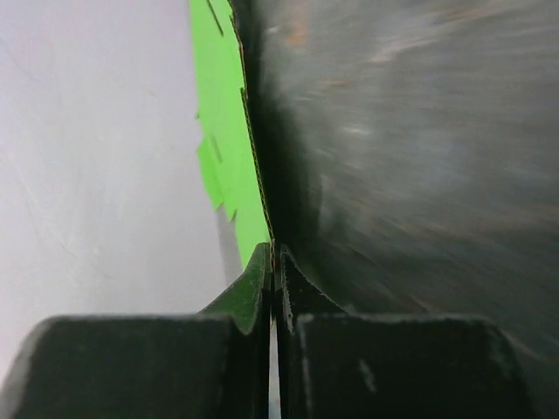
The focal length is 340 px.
<question>Estimate depth: point (x=327, y=37). Tell me briefly.</question>
<answer>It's roughly 9.7 cm from the lens.</answer>
<question>How much extra depth does point (x=100, y=263) have over point (x=368, y=171)? Tell me briefly.</question>
<answer>Just about 34.7 cm.</answer>
<question>Which is nearest the camera out of point (x=367, y=351) and point (x=139, y=229)? Tell me briefly.</question>
<answer>Point (x=367, y=351).</answer>
<question>Would you say point (x=396, y=224) sits under 20 cm away from the camera? Write 1 for yes and 0 for no.</question>
<answer>1</answer>
<question>depth from camera for point (x=162, y=181)
Tell me briefly.</question>
<answer>Looks like 43.3 cm.</answer>
<question>Give me the direct distance from point (x=327, y=37) to point (x=100, y=263). Tell me briefly.</question>
<answer>That's roughly 43.5 cm.</answer>
